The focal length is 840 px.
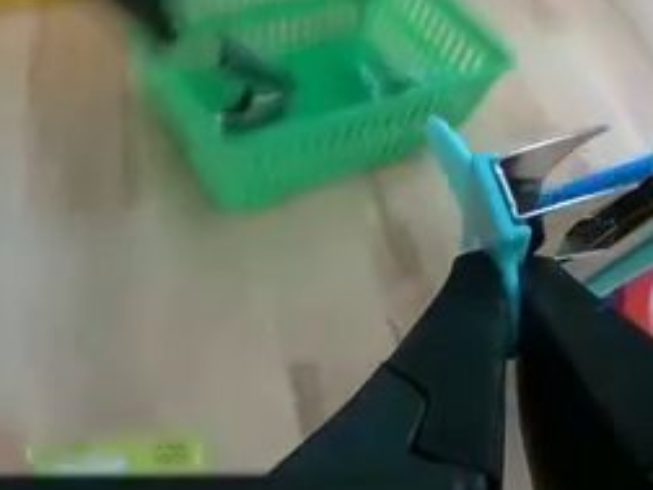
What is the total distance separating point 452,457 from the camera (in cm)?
6.1

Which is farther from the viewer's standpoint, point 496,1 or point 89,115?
point 496,1

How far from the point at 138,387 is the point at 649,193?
231 mm

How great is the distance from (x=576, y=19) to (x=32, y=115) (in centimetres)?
32.7

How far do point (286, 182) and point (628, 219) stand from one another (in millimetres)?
255

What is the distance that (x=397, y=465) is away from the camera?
0.200 feet

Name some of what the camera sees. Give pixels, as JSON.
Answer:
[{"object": "teal stapler remover", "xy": [630, 190]}]

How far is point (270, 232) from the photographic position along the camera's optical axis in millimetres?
363

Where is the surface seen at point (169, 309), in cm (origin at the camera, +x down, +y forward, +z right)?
(2.3, 33.2, -5.7)

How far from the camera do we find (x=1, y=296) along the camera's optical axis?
32.5 cm

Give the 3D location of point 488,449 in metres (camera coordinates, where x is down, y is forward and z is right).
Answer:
(0.015, 0.063, 0.012)

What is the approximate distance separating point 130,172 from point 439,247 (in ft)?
0.445

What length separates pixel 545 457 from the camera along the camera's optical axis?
0.088m

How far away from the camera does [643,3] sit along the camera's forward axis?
21.41 inches

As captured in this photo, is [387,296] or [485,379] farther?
[387,296]

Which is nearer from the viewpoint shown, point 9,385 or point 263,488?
point 263,488

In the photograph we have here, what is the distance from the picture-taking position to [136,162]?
376 millimetres

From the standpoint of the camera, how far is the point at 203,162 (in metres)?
0.349
